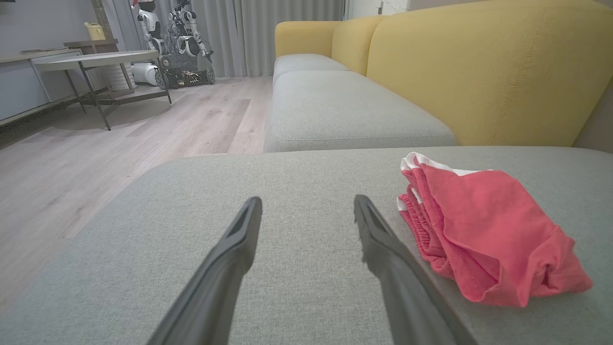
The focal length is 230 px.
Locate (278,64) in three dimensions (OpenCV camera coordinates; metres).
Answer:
(-0.243, -1.016, 2.009)

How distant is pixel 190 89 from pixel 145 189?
281.9 centimetres

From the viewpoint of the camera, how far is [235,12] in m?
3.033

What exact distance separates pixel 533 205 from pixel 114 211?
0.526 meters

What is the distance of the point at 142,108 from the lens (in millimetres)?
2082

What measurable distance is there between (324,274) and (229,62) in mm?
3770

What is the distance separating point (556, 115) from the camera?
0.566 meters

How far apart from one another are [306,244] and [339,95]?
737mm

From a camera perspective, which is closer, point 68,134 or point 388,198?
point 388,198

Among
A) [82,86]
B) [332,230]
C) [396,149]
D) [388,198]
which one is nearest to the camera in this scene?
[332,230]

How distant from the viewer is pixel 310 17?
3.150 metres

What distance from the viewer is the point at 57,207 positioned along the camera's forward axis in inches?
35.22

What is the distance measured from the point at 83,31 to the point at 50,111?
959 millimetres

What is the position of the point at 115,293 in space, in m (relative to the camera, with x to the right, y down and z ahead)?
(-0.184, 0.108, 0.217)

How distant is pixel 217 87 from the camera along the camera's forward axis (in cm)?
277.0

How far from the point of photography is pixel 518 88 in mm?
544

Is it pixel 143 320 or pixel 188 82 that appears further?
pixel 188 82

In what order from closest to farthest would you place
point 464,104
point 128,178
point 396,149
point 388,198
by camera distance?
point 388,198 → point 396,149 → point 464,104 → point 128,178

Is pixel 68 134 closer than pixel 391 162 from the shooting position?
No

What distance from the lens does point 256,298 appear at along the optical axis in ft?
0.689

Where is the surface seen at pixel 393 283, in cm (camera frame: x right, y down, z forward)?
(2.6, 3.0, 6.9)

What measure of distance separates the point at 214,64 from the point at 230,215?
12.109ft

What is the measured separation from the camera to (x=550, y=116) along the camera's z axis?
56.8 cm
